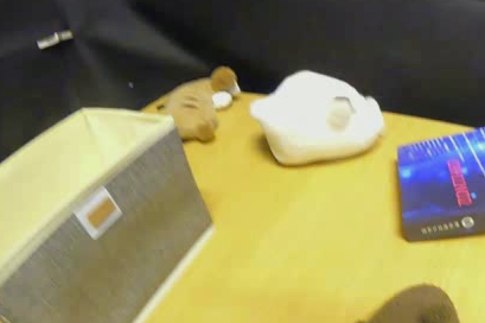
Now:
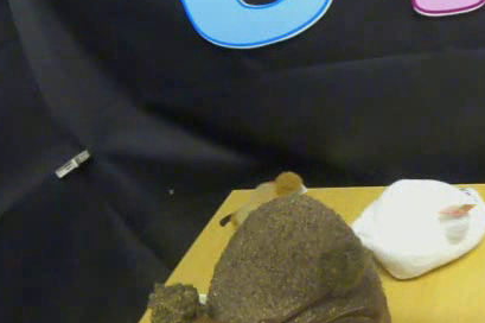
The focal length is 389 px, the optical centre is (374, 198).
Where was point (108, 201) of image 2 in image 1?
[73, 80]
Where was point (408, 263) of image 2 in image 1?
[285, 147]
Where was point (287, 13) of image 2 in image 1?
out of view
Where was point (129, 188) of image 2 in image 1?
[95, 73]
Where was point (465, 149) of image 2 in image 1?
[391, 84]
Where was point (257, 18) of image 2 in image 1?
out of view
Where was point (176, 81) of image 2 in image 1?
out of view
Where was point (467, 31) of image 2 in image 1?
out of view
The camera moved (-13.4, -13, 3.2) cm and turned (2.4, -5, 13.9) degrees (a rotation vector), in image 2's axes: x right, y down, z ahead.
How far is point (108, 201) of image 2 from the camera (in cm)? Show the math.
In image 1: (73, 80)
Lens distortion: too large to triangulate
Depth ≈ 87.1 cm
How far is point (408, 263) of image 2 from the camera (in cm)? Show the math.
In image 1: (285, 147)
Lens distortion: too large to triangulate
Depth ≈ 50.5 cm
